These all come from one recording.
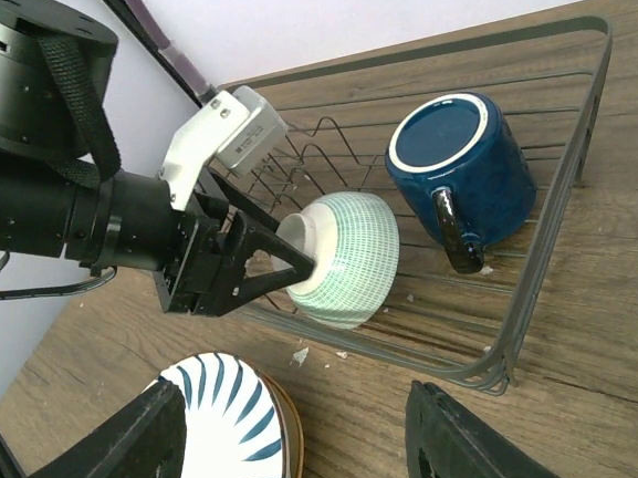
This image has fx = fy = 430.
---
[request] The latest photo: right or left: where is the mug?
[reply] right
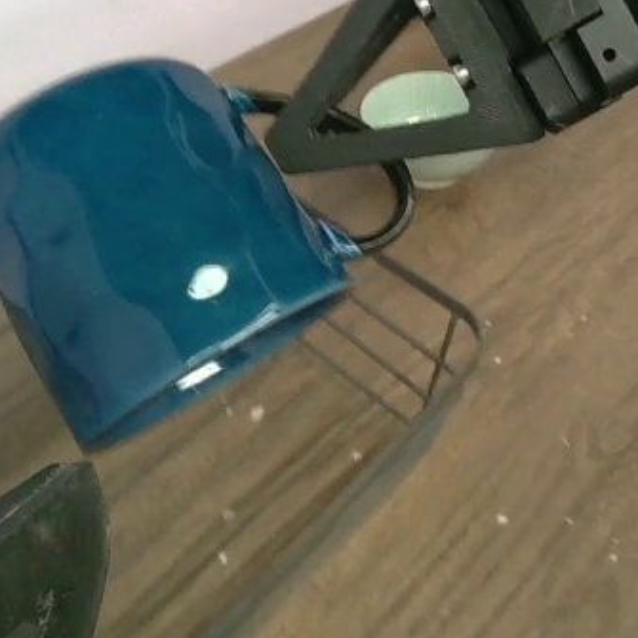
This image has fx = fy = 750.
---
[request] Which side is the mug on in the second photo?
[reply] left
